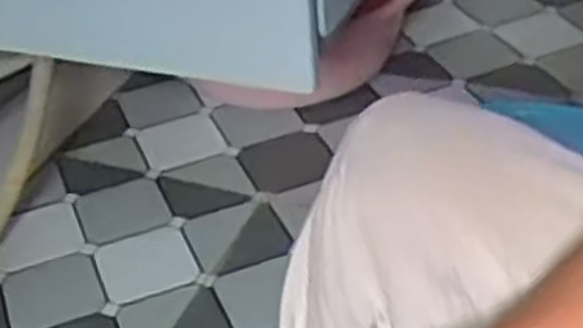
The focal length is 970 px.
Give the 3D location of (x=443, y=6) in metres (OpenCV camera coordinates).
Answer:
(0.217, -0.226, 1.422)

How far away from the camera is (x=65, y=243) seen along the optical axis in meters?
1.12

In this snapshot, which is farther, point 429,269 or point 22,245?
point 22,245

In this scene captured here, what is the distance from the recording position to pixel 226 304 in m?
1.01

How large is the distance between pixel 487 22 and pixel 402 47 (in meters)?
0.12

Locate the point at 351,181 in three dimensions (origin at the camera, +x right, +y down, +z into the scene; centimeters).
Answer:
(2.9, 0.9, 47.4)

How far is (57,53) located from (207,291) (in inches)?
11.70

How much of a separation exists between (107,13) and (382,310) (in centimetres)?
50.1

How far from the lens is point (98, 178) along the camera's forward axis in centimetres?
123.0

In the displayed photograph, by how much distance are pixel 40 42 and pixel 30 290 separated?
1.015 feet

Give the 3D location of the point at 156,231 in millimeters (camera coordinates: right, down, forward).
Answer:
(-158, 79, 1129)

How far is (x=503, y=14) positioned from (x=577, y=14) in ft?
0.34

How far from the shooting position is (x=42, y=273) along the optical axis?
1077 mm

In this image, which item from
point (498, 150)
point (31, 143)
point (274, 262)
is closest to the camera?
point (498, 150)

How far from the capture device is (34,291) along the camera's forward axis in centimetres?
105.3

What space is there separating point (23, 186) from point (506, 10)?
0.72 meters

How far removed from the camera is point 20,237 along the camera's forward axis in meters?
1.13

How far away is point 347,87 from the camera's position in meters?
1.30

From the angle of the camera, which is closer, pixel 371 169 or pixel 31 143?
pixel 371 169

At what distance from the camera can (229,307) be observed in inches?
39.51

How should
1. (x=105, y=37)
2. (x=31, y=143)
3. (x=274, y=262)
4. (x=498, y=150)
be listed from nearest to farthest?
(x=498, y=150)
(x=105, y=37)
(x=274, y=262)
(x=31, y=143)

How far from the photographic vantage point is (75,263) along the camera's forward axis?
1089 mm

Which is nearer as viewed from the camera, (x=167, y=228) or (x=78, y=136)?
(x=167, y=228)
